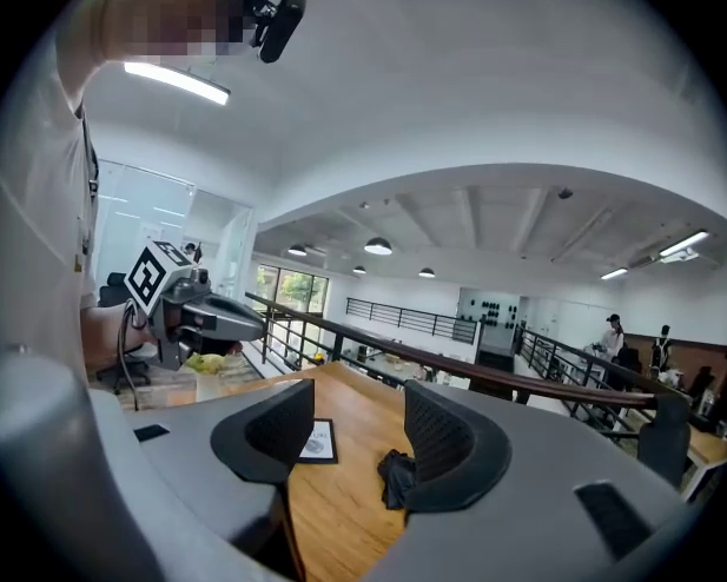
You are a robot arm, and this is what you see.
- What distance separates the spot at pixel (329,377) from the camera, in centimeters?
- 97.4 centimeters from the camera.
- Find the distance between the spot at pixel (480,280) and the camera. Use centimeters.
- Its depth is about 540.4 centimeters.
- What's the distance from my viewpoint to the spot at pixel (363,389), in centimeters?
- 90.6 centimeters.
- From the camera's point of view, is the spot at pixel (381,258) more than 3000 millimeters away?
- Yes
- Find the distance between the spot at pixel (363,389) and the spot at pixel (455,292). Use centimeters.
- About 636.1 centimeters.
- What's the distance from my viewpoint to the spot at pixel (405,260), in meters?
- About 6.740 meters.
